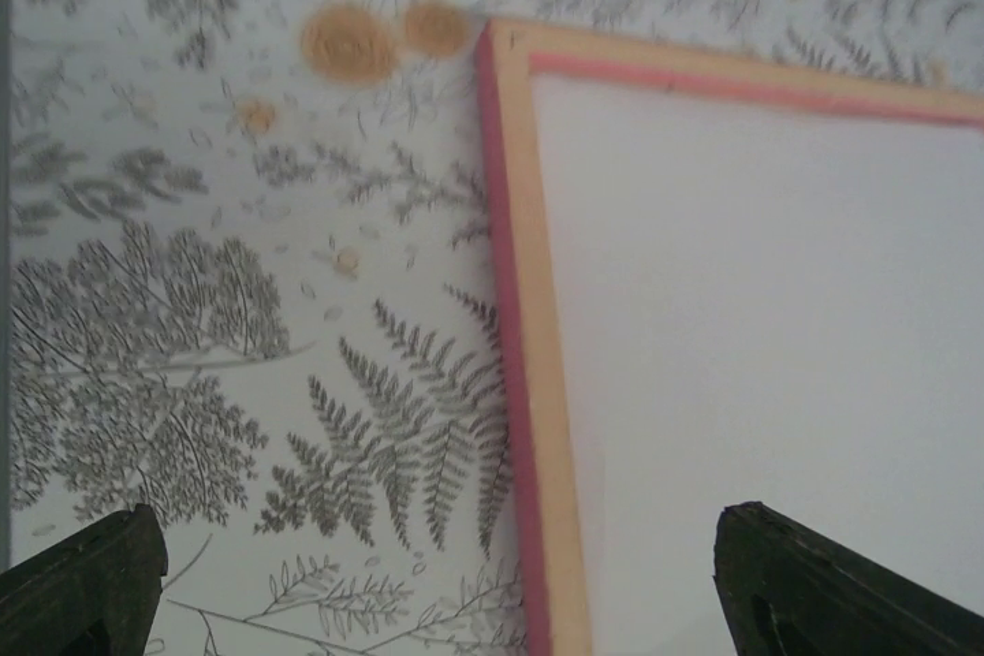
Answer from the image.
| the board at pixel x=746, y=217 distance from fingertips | 260 millimeters |
